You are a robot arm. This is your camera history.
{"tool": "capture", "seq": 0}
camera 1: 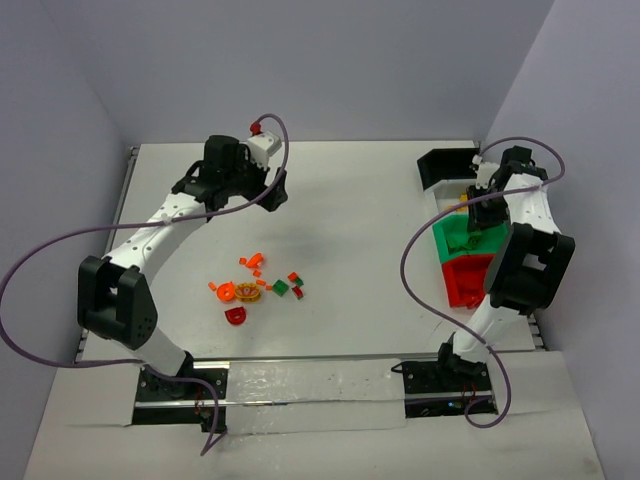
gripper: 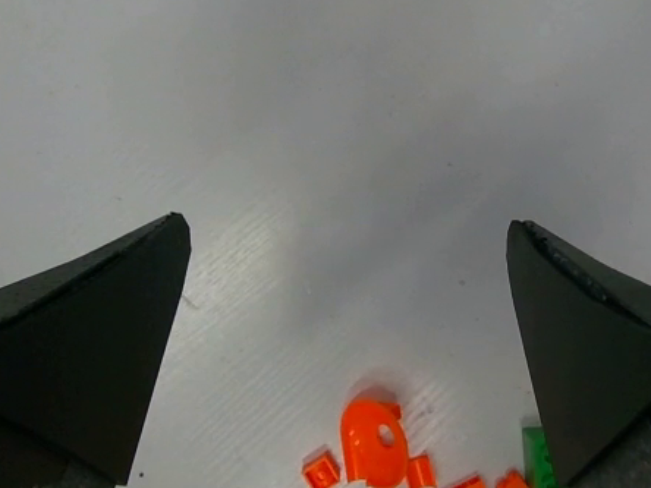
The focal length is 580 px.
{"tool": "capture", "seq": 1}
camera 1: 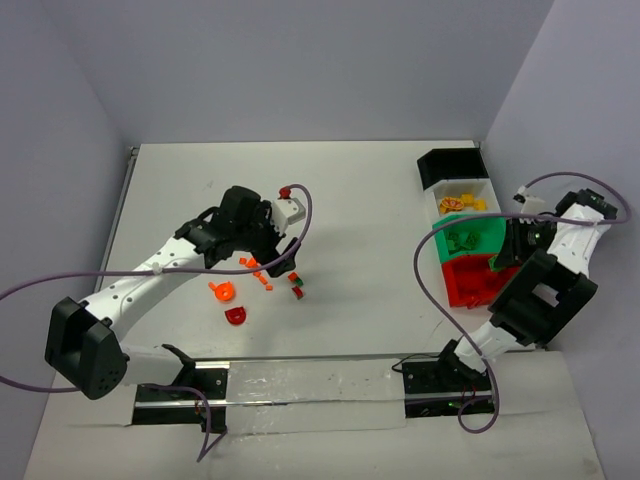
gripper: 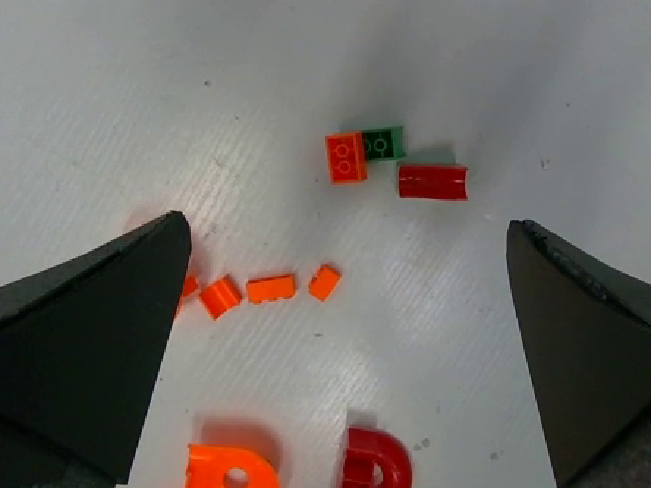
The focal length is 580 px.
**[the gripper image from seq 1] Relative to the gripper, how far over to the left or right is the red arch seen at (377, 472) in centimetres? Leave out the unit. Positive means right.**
+1.1

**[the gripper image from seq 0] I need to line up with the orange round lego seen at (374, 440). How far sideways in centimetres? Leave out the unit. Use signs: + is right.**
+0.9

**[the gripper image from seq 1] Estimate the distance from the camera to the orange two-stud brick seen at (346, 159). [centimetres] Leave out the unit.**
28.1

